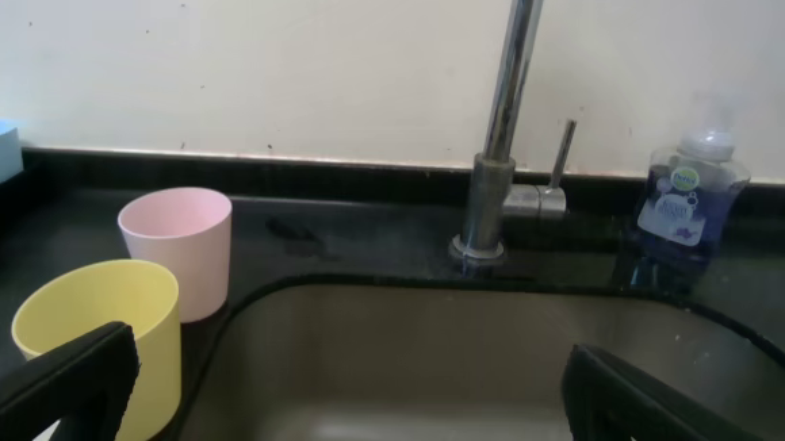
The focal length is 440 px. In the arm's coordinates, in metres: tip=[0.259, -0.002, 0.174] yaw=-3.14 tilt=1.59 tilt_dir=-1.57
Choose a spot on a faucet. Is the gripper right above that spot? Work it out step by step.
Faucet: at (501, 115)
Going straight down, the gripper lands: below the picture
Offset right in the picture ≈ 0.123 m
Offset up in the picture ≈ 0.304 m
Picture right, in the arm's axes = (cos(yaw), sin(yaw)) = (cos(-3.14), sin(-3.14)) = (-1.000, -0.002)
Picture up, in the arm's axes = (-sin(yaw), cos(yaw)) = (0.002, -1.000)
Move = offset right × picture right + offset up × picture up = 0.123 × (-1.000, -0.002) + 0.304 × (0.002, -1.000) = (-0.122, -0.304) m
Goal = tip + move = (0.259, -0.002) + (-0.122, -0.304) = (0.137, -0.306) m
Length of the move = √((-0.122)² + (-0.304)²) = 0.328 m
Lined up (within 0.02 m)? 0.328 ≥ 0.02, so no
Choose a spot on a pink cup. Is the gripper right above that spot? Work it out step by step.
Pink cup: at (176, 246)
Going straight down, the gripper lands: below the picture
Offset right in the picture ≈ -0.118 m
Offset up in the picture ≈ 0.173 m
Picture right, in the arm's axes = (cos(yaw), sin(yaw)) = (cos(-3.14), sin(-3.14)) = (-1.000, -0.002)
Picture up, in the arm's axes = (-sin(yaw), cos(yaw)) = (0.002, -1.000)
Move = offset right × picture right + offset up × picture up = -0.118 × (-1.000, -0.002) + 0.173 × (0.002, -1.000) = (0.118, -0.173) m
Goal = tip + move = (0.259, -0.002) + (0.118, -0.173) = (0.377, -0.175) m
Length of the move = √(0.118² + (-0.173)²) = 0.209 m
Lined up (within 0.02 m)? 0.209 ≥ 0.02, so no
